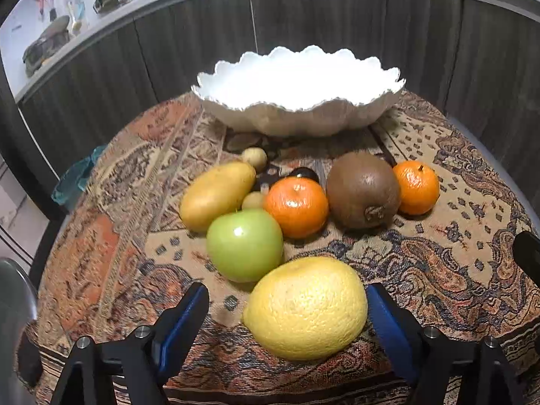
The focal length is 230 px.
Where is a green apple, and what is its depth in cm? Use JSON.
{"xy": [245, 244], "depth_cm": 13.1}
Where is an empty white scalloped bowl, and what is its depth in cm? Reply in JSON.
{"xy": [299, 114], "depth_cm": 19.4}
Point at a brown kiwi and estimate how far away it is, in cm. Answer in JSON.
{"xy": [361, 190], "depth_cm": 14.4}
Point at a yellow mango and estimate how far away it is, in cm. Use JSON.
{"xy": [216, 195], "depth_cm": 16.7}
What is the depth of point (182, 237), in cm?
18.0
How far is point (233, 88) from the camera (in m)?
0.318
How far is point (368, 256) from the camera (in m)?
0.160
